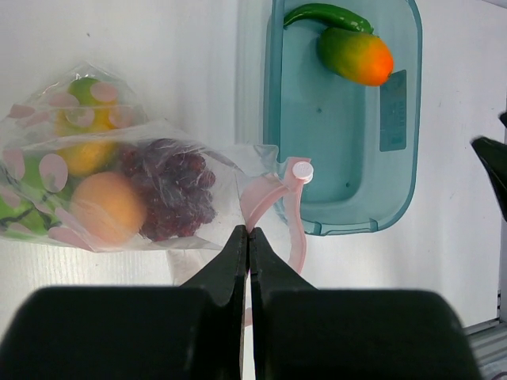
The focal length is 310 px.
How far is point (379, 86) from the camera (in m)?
0.514
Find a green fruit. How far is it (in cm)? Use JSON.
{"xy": [15, 185], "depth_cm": 29.0}
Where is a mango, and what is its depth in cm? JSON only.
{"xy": [84, 119], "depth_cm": 31.7}
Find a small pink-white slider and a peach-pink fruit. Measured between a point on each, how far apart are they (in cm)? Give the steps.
Small pink-white slider: pixel (301, 170), depth ≈ 22.6 cm
Peach-pink fruit: pixel (107, 207), depth ≈ 28.7 cm
Offset across the image ≈ 17.4 cm
Depth offset = 28.7 − 22.6 = 6.1 cm
Straight-line distance = √(offset across the image² + depth offset²) = √(17.4² + 6.1²) = 18.4 cm
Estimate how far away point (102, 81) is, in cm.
37.2
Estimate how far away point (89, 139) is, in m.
0.305
